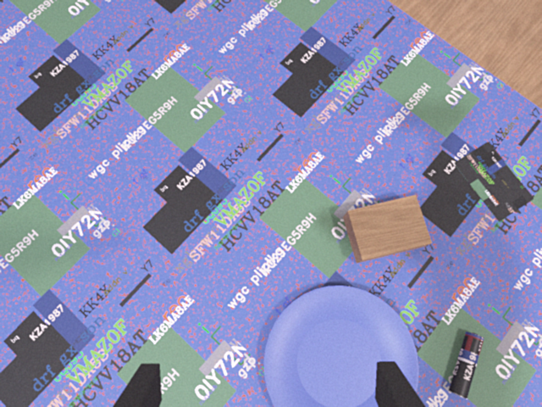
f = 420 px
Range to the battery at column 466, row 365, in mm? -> Roughly 433 millimetres from the viewpoint.
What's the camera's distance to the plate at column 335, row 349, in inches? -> The depth is 17.7 inches.
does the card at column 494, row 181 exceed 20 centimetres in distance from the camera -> yep
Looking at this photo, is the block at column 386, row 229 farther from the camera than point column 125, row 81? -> nope
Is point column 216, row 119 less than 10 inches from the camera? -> nope
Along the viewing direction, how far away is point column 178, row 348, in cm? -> Maybe 45.2 centimetres.
